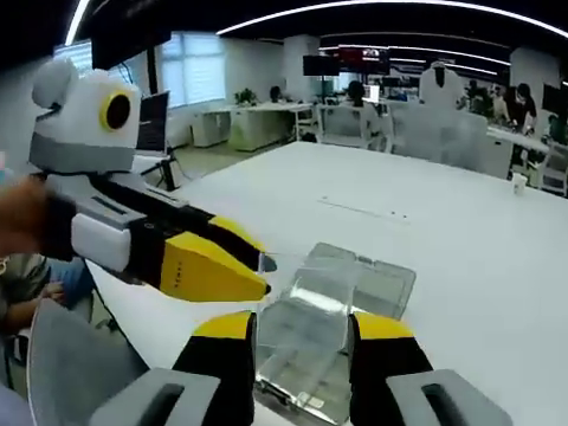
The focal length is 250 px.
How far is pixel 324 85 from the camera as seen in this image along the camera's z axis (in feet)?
11.869

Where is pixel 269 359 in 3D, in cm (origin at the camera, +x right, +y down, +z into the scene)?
(-2.1, 19.4, 29.0)

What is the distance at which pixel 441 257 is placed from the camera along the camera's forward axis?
436 mm

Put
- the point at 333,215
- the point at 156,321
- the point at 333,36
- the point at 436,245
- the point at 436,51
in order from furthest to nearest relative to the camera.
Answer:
the point at 333,36, the point at 436,51, the point at 333,215, the point at 436,245, the point at 156,321

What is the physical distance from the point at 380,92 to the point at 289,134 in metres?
2.145

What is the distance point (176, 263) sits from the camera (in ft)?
0.308

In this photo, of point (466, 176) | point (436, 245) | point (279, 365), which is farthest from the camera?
point (466, 176)

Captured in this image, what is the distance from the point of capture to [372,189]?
74.8 centimetres

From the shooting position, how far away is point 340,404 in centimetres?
22.2

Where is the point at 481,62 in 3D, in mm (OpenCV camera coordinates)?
(4375, -3341, 3465)

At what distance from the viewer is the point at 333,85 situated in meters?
3.728

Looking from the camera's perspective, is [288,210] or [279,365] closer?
[279,365]

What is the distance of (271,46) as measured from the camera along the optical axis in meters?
5.296

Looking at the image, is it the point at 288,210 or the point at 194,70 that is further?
the point at 194,70

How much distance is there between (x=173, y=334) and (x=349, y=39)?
21.791ft

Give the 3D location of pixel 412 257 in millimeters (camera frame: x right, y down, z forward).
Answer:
(257, 92, 450)

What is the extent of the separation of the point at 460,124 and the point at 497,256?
36.12 inches

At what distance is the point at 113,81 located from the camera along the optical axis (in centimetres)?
10.7

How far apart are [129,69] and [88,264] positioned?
449.3 centimetres

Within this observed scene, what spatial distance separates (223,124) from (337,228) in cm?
456.1

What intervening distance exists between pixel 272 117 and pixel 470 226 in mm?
4094

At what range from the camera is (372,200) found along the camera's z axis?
684 mm

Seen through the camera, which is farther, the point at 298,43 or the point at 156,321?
the point at 298,43
